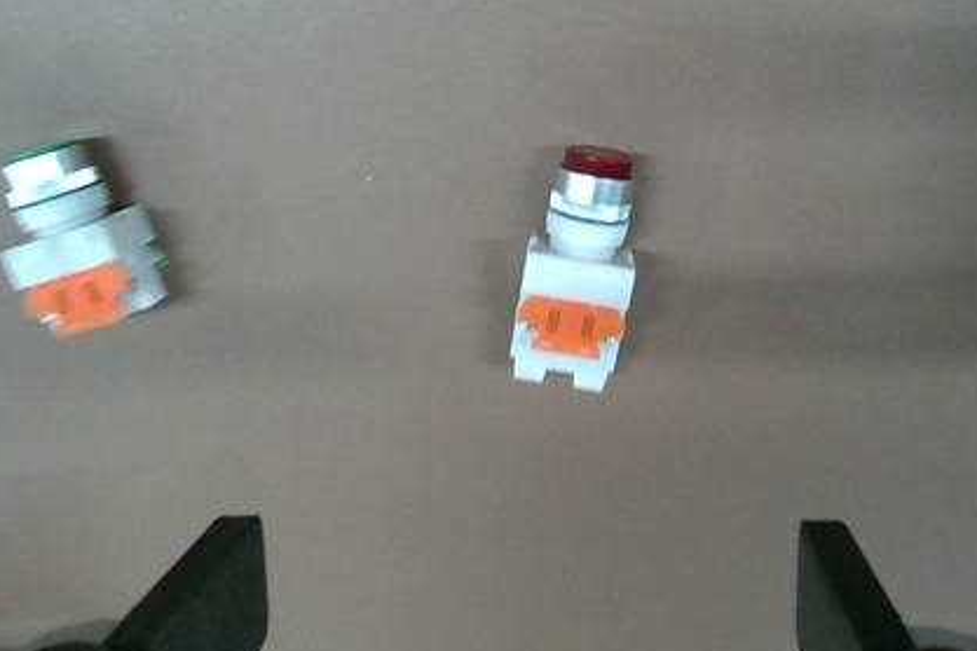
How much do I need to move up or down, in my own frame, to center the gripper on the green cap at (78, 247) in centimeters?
up 4.4
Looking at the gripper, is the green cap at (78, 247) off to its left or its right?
left
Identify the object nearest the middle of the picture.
It is a push-button switch with a red top, a silver collar and a white body with an orange part.
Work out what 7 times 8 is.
7 times 8 is 56.
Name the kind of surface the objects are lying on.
A plain brownish-grey surface
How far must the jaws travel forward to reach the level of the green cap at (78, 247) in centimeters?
14.0
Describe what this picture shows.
Two push-button switches, one with a red top and one with a green top, lie on a plain brownish-grey surface, with two dark gripper fingers at the bottom corners.
